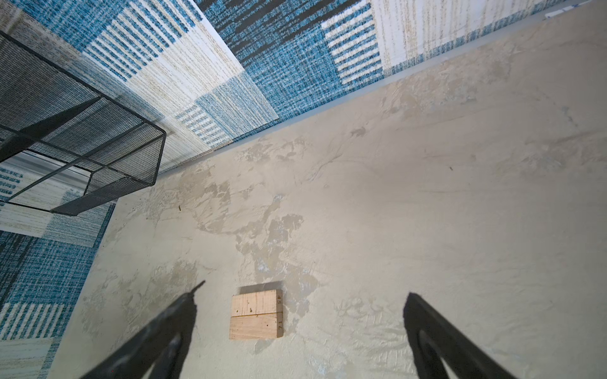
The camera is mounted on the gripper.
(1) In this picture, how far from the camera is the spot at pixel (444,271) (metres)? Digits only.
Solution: 0.215
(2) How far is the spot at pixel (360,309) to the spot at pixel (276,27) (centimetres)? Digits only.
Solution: 36.9
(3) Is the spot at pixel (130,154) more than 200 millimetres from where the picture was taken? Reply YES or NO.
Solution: YES
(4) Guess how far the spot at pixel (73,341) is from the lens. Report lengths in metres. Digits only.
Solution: 0.471
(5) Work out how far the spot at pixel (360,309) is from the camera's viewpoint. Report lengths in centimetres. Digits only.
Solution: 23.6
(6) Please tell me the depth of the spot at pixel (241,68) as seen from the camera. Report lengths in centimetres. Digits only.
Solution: 36.5
